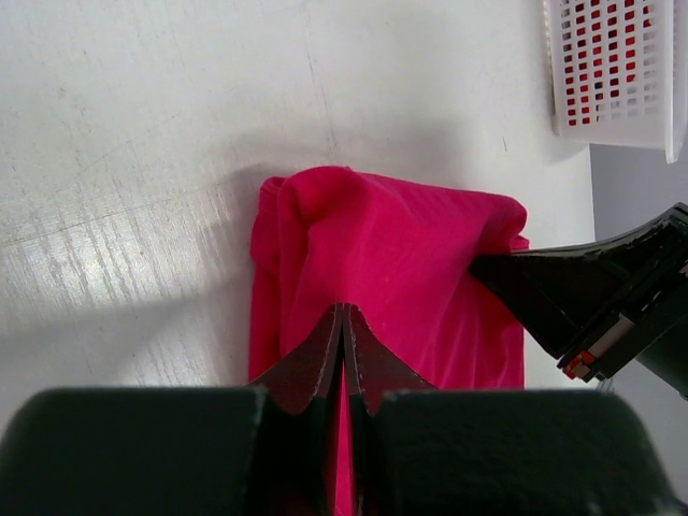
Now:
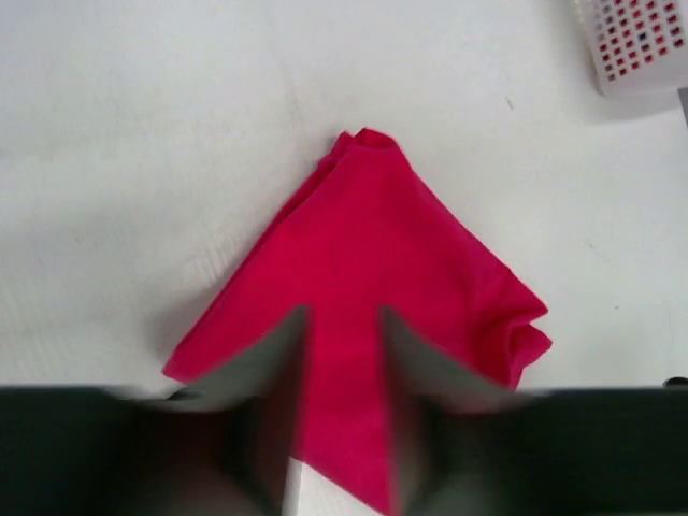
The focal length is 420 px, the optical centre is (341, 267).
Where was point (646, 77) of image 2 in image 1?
[607, 131]
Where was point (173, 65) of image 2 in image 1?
[166, 80]
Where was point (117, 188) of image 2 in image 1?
[78, 335]
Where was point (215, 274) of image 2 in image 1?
hidden
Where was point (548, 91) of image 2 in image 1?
[527, 131]
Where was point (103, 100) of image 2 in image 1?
[34, 153]
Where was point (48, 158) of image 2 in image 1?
out of view
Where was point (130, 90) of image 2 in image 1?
[90, 131]
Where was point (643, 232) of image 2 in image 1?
hidden
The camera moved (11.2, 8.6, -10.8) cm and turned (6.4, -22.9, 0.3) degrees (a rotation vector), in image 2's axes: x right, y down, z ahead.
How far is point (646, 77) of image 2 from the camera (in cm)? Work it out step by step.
Same point in image 1: (607, 131)
Lens distortion: too large to triangulate
Depth ~ 39.6 cm
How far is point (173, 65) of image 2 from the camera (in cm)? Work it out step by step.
Same point in image 1: (166, 80)
Lens distortion: small
Without the rotation = (166, 80) rotated by (-6.4, 22.9, -0.3) degrees = (346, 146)
Shift in x = 346 - 173 = 173 px
Pixels from centre = 346 - 341 = 5 px
Depth = (focal length * move right - pixels from centre * move ahead) / shift = (420 * 11.2 - 5 * (-10.8)) / 173 = (4704 - (-54)) / 173 = 4758 / 173 = 27.5 cm
